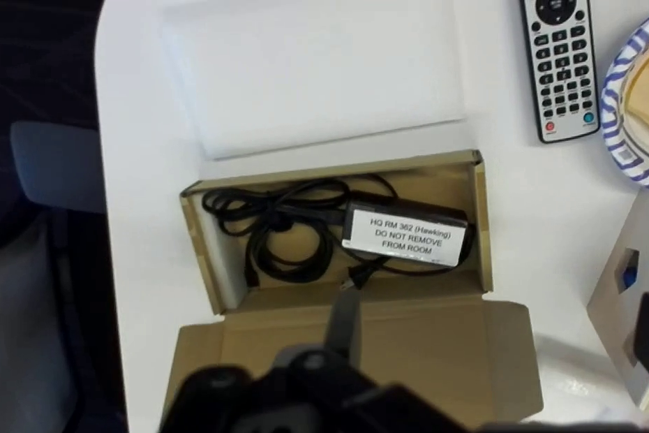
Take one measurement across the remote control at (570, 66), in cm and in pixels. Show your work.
Real size ≈ 4.9 cm
Opposite edges: (531, 72), (594, 64)
Size in pixels = √((594 − 531)² + (72 − 64)²) = 64 px
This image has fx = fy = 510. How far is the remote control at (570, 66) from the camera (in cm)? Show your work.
Depth = focal length × real size / size in pixels = 510 × 4.9 / 64 = 39.0 cm
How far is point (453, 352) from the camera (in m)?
0.438
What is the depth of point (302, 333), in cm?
46.7
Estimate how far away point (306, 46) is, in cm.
42.2
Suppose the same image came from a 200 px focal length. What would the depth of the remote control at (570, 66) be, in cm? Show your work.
Depth = focal length × real size / size in pixels = 200 × 4.9 / 64 = 15.3 cm
